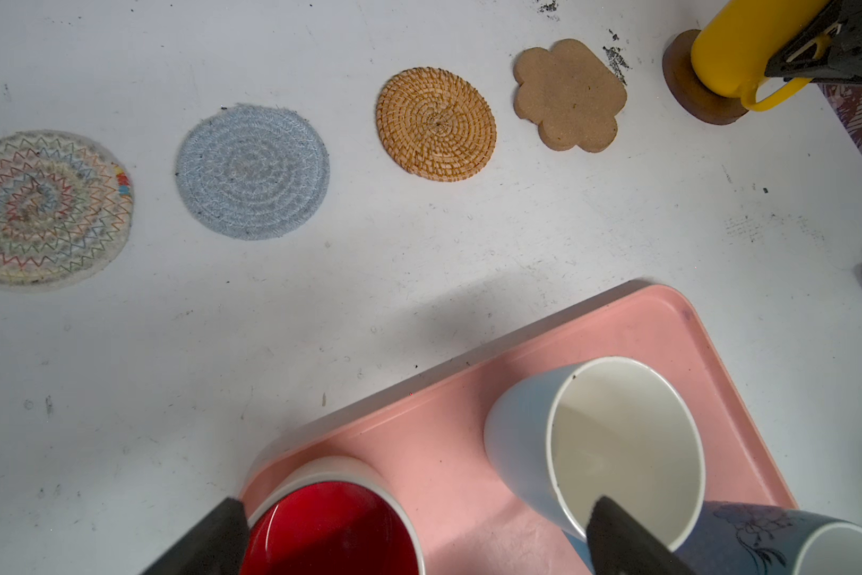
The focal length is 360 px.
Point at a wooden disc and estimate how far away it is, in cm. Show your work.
Position in the image: (680, 88)
Opposite edges: (672, 40), (723, 124)
Size in pixels = √((723 − 672)² + (124 − 40)²) = 98 px
Actual size ≈ 10.4 cm
Distance = focal length × actual size / size in pixels = 360 × 10.4 / 98 = 38.2 cm
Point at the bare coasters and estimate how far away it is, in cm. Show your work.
Position in the image: (252, 172)
Opposite edges: (243, 239), (260, 105)
Size in pixels = √((260 − 243)² + (239 − 105)²) = 135 px
Actual size ≈ 10.6 cm
Distance = focal length × actual size / size in pixels = 360 × 10.6 / 135 = 28.3 cm
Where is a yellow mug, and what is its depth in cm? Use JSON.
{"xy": [723, 54], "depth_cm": 35.0}
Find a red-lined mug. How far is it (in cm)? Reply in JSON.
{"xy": [331, 556], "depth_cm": 21.4}
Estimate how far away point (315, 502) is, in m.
0.218
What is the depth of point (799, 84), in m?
0.316
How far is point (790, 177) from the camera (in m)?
0.395
